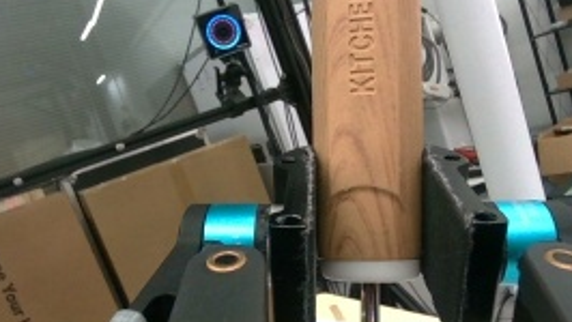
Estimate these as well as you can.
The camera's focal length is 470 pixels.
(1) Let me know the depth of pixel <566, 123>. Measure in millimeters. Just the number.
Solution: 2588
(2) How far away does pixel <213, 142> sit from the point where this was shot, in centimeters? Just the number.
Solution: 241.6
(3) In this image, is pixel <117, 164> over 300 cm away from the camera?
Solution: Nope.
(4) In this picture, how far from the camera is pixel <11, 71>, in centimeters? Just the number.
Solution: 239.8
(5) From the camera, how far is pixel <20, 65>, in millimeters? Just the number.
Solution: 2419
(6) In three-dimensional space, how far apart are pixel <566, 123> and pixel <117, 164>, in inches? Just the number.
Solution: 95.5
